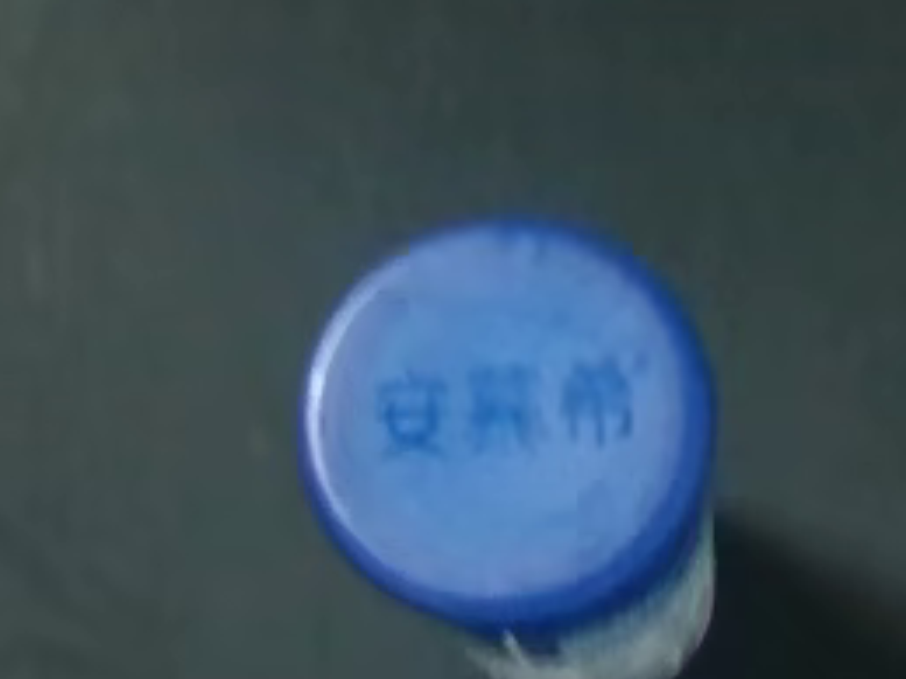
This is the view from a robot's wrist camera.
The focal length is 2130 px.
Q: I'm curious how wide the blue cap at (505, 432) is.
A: Approx. 48 mm.
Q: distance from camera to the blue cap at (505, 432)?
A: Approx. 251 mm.
